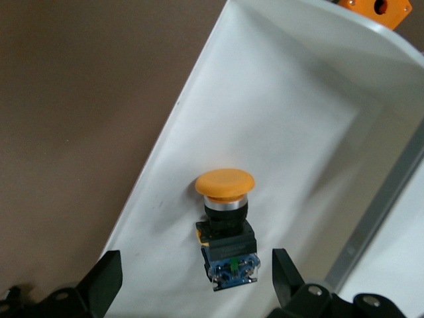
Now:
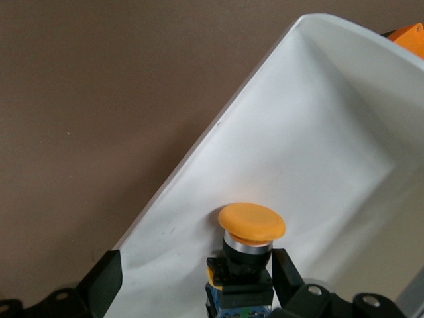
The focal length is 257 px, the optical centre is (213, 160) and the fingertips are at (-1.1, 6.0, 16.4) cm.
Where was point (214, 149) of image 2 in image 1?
[181, 126]
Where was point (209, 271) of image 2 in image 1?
[198, 233]
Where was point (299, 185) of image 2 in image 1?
[268, 145]
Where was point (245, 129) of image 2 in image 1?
[205, 103]
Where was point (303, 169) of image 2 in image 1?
[269, 129]
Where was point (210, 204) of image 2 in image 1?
[187, 177]
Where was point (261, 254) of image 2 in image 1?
[238, 209]
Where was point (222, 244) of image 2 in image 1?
[204, 208]
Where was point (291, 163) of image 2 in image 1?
[256, 126]
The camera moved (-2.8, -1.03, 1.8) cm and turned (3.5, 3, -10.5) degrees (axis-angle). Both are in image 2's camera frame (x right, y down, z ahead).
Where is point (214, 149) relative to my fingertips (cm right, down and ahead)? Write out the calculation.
Match in image 1: (181, 126)
Lens distortion: small
Corrected for the turn = (181, 126) rotated by (-3.5, -3, 10.5) degrees = (173, 135)
Parallax in x = 173 − 214 = -41 px
Pixels from centre = 173 − 213 = -40 px
Depth = (focal length × move right − pixels from centre × move ahead) / parallax = (257 × (-2.8) − (-40) × 1.8) / (-41) = (-719.6 − (-72)) / (-41) = -647.6 / (-41) = 15.8 cm
Right of the camera = (x − centre x) × depth / focal length = (214 − 213) × 15.8 / 257 = 0.1 cm
Down from the camera = (y − centre y) × depth / focal length = (149 − 160) × 15.8 / 257 = -0.7 cm
From the fingertips = (right, down, depth) − fingertips = (0.1, -0.7, 15.8) − (-1.1, 6.0, 16.4) = (1.2, -6.7, -0.6) cm
Between the fingers? no
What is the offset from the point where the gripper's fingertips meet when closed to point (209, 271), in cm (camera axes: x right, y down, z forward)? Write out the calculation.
Match in image 1: (198, 233)
Lens distortion: small
Corrected for the turn = (198, 233) rotated by (-3.5, -3, 10.5) degrees = (169, 245)
Parallax in x = 169 − 209 = -40 px
Pixels from centre = 169 − 213 = -44 px
Depth = (focal length × move right − pixels from centre × move ahead) / parallax = (257 × (-2.8) − (-44) × 1.8) / (-40) = (-719.6 − (-79.2)) / (-40) = -640.4 / (-40) = 16.0 cm
Right of the camera = (x − centre x) × depth / focal length = (209 − 213) × 16.0 / 257 = -0.2 cm
Down from the camera = (y − centre y) × depth / focal length = (271 − 160) × 16.0 / 257 = 6.9 cm
From the fingertips = (right, down, depth) − fingertips = (-0.2, 6.9, 16.0) − (-1.1, 6.0, 16.4) = (0.9, 0.9, -0.4) cm
Between the fingers? yes
